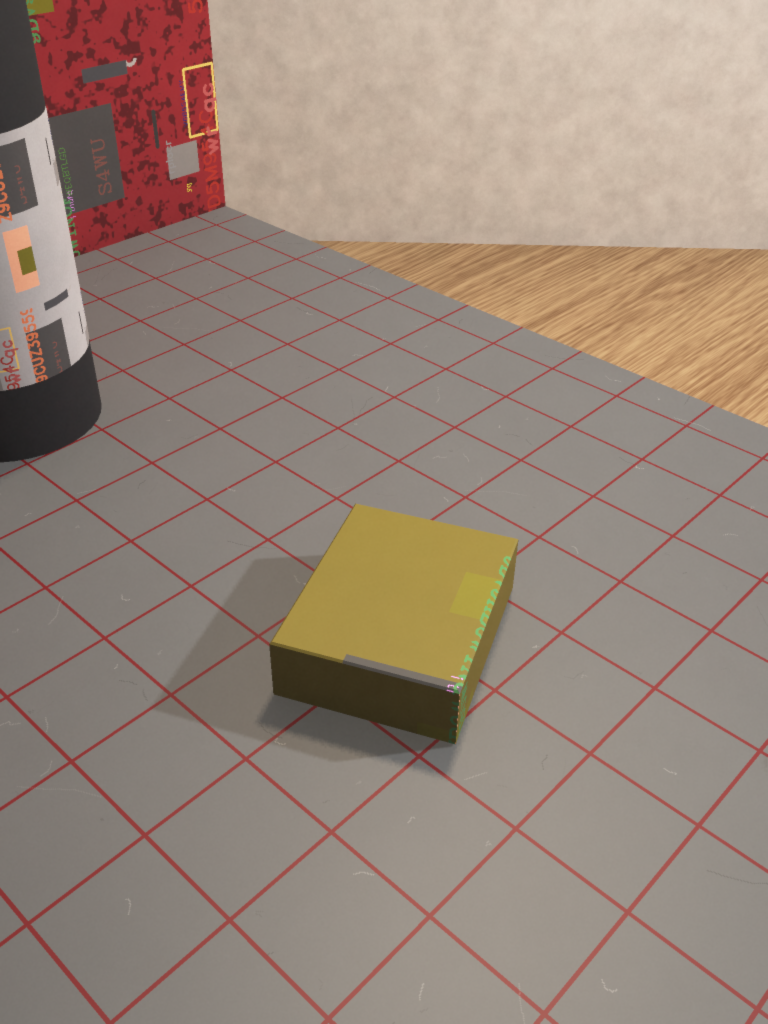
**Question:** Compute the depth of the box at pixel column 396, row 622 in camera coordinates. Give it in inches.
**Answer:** 14.7 inches

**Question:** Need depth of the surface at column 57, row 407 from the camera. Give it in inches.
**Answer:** 19.6 inches

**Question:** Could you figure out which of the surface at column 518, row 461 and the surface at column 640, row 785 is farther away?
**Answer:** The surface at column 518, row 461

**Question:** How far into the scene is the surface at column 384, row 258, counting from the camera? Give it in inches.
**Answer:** 107.8 inches

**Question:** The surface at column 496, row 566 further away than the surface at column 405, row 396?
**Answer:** Nope

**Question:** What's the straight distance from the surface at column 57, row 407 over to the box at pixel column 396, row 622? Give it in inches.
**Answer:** 9.0 inches

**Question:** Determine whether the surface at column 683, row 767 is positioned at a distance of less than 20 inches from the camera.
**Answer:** Yep

